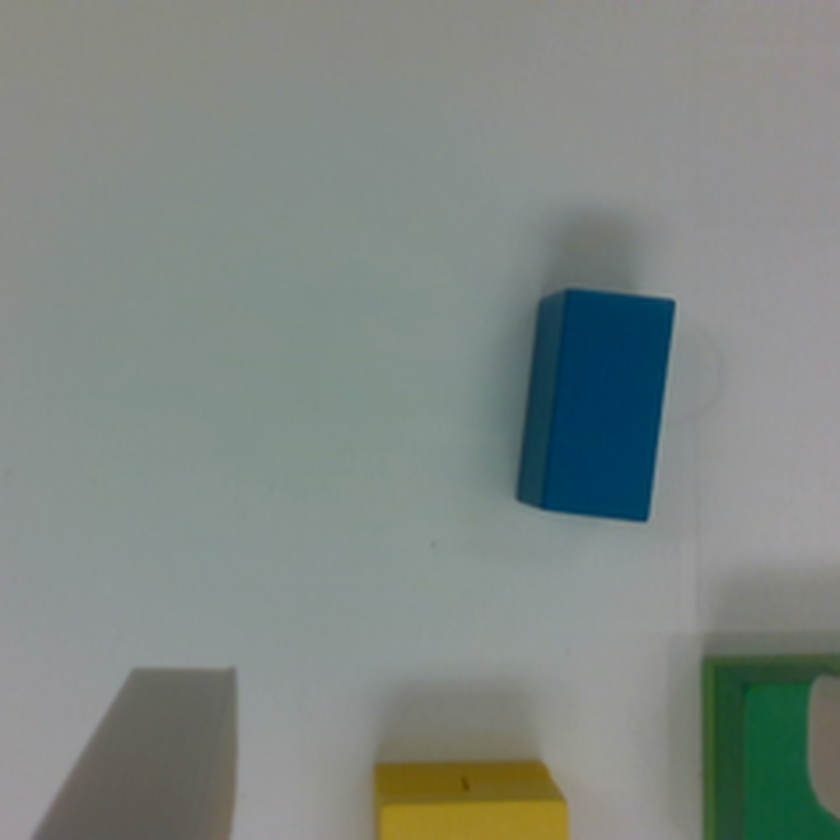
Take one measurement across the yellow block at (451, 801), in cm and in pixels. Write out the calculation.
Real size: about 4.9 cm
Opposite edges: (376, 801), (561, 801)
Size in pixels = 561 - 376 = 185 px
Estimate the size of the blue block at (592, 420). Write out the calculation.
Real size: about 5.9 cm
Opposite edges: (581, 514), (609, 295)
Size in pixels = sqrt((609 - 581)^2 + (514 - 295)^2) = 221 px
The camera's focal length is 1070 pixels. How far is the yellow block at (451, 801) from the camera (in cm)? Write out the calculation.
Depth = focal length * real size / size in pixels = 1070 * 4.9 / 185 = 28.3 cm
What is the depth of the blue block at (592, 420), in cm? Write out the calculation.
Depth = focal length * real size / size in pixels = 1070 * 5.9 / 221 = 28.6 cm
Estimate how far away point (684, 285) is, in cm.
31.3
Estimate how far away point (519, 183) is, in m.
0.312
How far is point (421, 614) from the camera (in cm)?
31.7
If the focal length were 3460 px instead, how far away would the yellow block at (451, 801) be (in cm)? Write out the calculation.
Depth = focal length * real size / size in pixels = 3460 * 4.9 / 185 = 91.6 cm
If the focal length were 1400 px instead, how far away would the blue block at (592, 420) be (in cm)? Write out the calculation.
Depth = focal length * real size / size in pixels = 1400 * 5.9 / 221 = 37.4 cm
